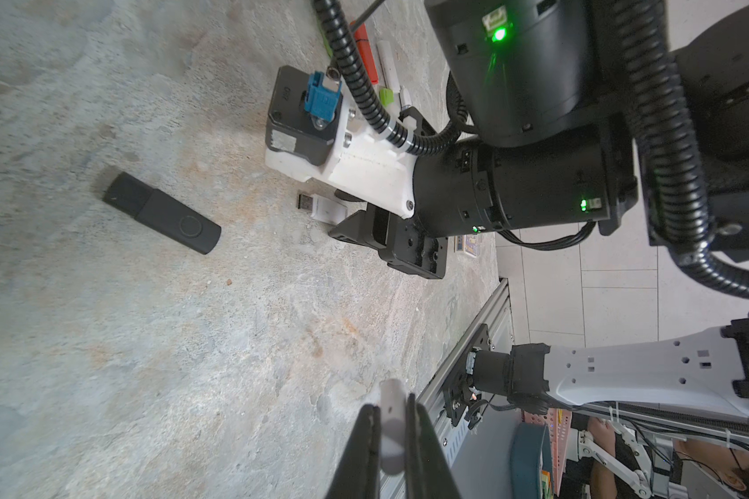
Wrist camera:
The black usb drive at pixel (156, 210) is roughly 0.7 inches across.
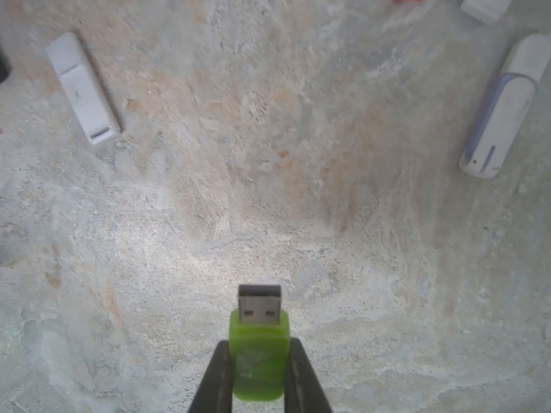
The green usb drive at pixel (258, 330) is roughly 0.8 inches across.
